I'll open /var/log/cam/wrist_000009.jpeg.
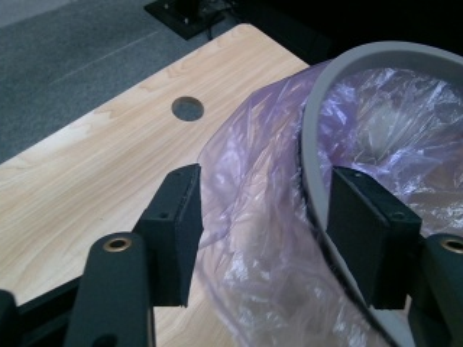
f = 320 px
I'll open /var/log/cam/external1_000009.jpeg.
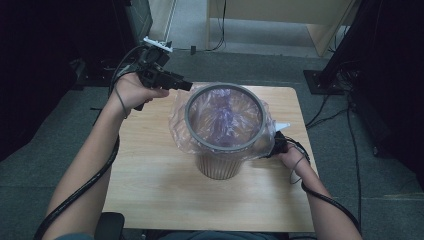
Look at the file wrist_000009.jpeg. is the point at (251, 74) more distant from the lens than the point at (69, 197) yes
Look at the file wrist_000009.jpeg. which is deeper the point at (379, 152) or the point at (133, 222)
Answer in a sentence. Comparing the point at (379, 152) with the point at (133, 222), the object at greater depth is the point at (133, 222).
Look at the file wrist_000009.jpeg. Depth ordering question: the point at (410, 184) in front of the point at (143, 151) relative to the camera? yes
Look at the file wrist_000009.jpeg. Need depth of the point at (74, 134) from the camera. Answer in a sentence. The point at (74, 134) sits 0.425 m from the camera.
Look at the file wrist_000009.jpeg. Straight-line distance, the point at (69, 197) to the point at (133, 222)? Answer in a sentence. As the crow flies, the point at (69, 197) to the point at (133, 222) is 0.084 m.
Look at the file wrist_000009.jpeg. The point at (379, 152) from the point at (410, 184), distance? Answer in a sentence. The estimated distance from the point at (410, 184) to the point at (379, 152) is 0.034 m.
